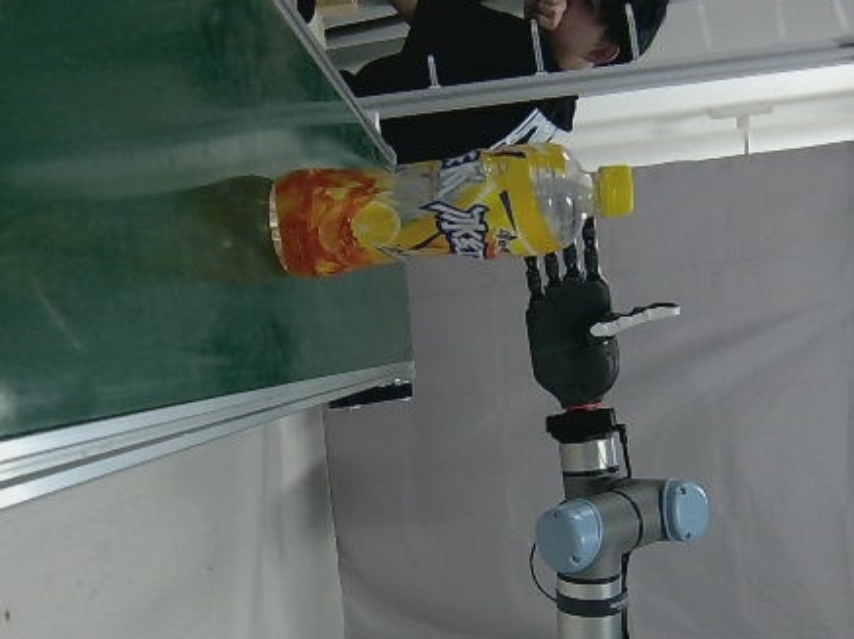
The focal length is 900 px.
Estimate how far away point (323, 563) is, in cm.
146.1
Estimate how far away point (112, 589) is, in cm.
73.4
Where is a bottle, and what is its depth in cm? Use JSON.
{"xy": [522, 198], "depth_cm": 54.6}
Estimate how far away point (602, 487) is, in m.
1.094
